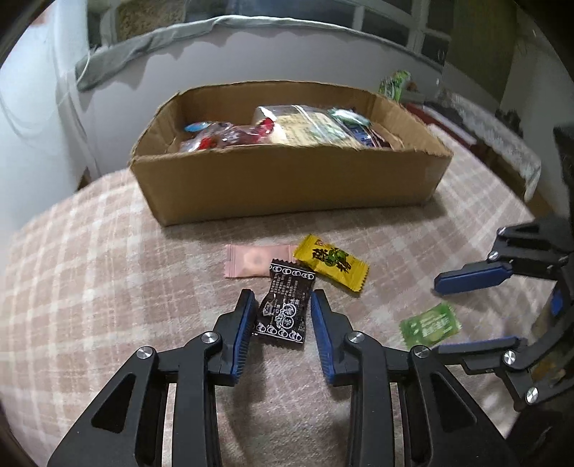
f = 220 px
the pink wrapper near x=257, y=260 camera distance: 6 in
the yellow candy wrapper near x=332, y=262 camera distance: 5 in
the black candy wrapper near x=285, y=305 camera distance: 5 in
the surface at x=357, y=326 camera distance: 5 in
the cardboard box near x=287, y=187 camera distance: 6 in
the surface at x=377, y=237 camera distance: 6 in
